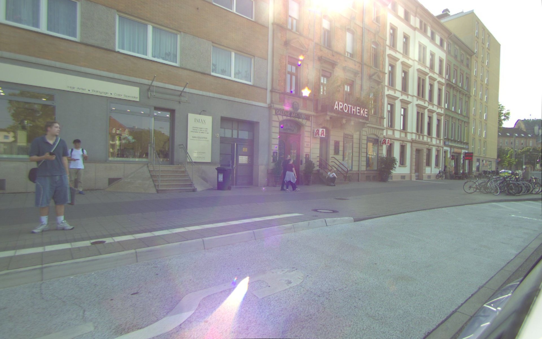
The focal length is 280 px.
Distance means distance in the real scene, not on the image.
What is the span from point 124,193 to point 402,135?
24628 mm

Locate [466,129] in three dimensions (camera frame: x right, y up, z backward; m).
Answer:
(27.73, 4.92, -38.95)

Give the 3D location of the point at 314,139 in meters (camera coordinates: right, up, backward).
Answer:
(3.13, 1.70, -18.76)

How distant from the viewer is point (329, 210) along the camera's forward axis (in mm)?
7999

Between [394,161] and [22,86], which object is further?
[394,161]

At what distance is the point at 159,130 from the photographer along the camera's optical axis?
2034 cm

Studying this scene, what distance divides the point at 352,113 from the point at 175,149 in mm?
12614

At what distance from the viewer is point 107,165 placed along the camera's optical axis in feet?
36.5

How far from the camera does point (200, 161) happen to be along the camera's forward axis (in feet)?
45.0

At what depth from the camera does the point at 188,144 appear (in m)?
13.2

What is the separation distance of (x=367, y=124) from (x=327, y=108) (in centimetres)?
482

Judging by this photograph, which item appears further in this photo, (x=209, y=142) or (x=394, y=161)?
(x=394, y=161)

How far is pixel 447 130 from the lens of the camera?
34.7 meters

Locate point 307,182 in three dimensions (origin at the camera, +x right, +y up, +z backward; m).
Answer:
(2.60, -1.02, -18.22)

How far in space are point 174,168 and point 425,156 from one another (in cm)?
2700

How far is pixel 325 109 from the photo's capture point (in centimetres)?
1827

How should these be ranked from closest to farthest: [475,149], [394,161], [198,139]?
1. [198,139]
2. [394,161]
3. [475,149]

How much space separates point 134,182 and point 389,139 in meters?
20.2

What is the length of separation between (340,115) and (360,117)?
2401 mm

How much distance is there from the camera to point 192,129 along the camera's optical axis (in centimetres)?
1333

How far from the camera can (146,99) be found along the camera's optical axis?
12062 millimetres

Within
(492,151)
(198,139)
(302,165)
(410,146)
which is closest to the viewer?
(198,139)
